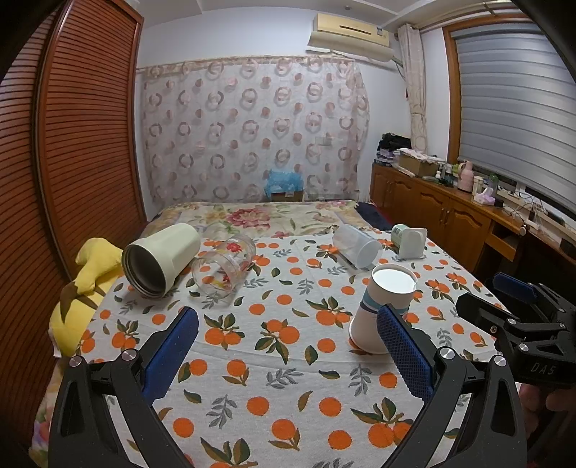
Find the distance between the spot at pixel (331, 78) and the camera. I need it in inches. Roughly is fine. 68 inches
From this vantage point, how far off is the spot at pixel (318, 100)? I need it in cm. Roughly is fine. 183 centimeters
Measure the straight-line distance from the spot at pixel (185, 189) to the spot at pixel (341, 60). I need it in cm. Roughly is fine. 210 centimeters
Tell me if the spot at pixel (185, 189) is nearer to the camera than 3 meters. yep
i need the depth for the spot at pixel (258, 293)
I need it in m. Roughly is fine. 0.32 meters
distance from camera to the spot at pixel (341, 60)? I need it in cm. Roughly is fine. 162 centimeters
